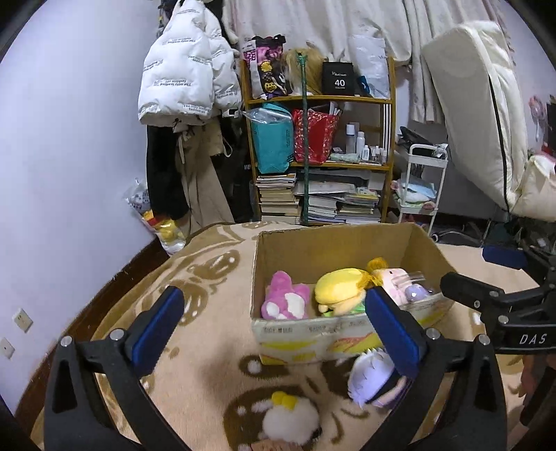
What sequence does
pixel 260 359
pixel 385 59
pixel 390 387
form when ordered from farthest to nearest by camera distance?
pixel 385 59 > pixel 260 359 > pixel 390 387

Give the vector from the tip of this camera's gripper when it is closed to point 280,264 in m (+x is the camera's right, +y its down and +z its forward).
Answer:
(0.009, 0.023, 0.185)

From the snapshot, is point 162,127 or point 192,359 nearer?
point 192,359

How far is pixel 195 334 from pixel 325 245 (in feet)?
0.785

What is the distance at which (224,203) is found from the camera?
3.523 ft

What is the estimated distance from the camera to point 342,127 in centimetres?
98.7

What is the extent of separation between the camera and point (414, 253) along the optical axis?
0.937ft

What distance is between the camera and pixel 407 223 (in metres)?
0.287

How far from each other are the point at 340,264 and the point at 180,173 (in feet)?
2.891

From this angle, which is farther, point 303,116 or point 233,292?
point 303,116

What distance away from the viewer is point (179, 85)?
0.568 meters

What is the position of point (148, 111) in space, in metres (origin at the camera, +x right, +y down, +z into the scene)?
(-0.410, -0.374, 0.535)

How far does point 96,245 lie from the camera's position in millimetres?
773

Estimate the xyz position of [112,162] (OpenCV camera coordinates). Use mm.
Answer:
(-811, -316, 805)

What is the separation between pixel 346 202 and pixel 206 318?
36.83 inches

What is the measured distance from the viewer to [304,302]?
0.908ft

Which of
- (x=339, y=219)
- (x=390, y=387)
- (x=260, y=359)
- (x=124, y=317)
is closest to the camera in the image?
(x=390, y=387)

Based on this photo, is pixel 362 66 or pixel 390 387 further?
pixel 362 66

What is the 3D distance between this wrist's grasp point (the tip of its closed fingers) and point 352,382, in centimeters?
16.0

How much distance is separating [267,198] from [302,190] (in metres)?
0.186

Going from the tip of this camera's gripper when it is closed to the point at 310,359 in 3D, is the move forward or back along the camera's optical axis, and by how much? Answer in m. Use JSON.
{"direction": "forward", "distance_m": 0.088}

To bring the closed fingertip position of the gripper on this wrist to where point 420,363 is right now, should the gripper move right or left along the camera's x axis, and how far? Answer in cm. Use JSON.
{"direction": "right", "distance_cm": 5.2}

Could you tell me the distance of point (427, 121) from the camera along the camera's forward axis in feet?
2.586

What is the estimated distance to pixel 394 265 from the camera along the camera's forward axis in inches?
12.80

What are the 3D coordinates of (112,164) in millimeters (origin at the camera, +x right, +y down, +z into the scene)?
(-811, -306, 808)

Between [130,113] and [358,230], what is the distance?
120.7cm

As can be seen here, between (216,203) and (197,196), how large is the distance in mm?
105
